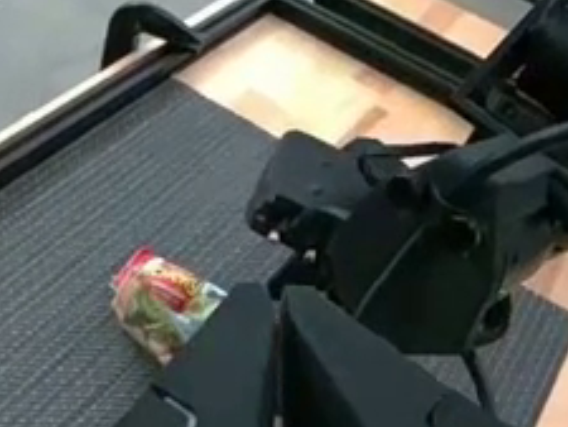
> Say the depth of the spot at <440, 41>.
Somewhere near 78 centimetres.
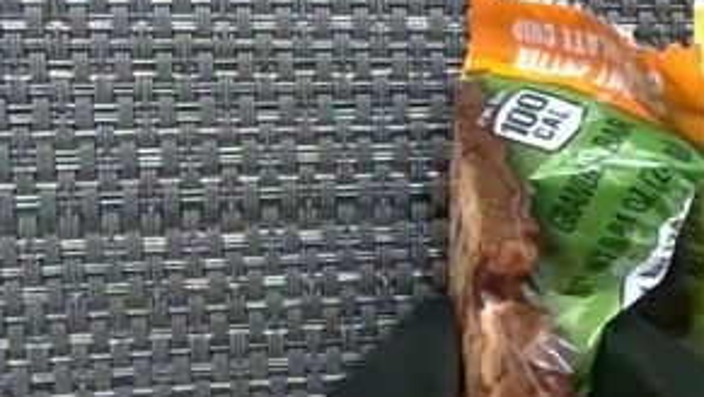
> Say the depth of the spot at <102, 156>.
Somewhere near 11 centimetres.
